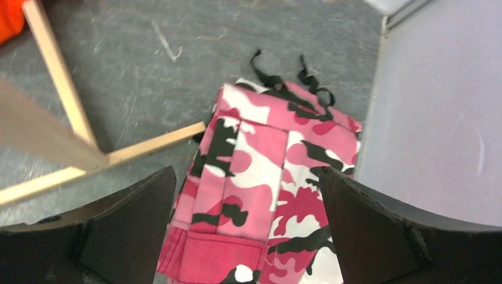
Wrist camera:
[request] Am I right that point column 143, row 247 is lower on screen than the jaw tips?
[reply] Yes.
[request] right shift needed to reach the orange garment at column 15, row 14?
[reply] No.
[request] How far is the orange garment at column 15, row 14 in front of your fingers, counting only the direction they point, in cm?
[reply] Approximately 21.4 cm.
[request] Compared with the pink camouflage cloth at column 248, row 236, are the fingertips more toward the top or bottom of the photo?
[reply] Top.
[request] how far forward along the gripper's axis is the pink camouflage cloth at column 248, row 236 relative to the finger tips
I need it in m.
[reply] Approximately 0.028 m.
